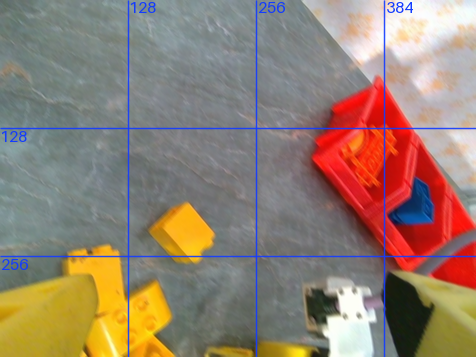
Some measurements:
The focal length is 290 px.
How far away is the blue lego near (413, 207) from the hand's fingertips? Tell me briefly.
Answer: The gap from the gripper tips to the blue lego near (413, 207) is around 431 mm.
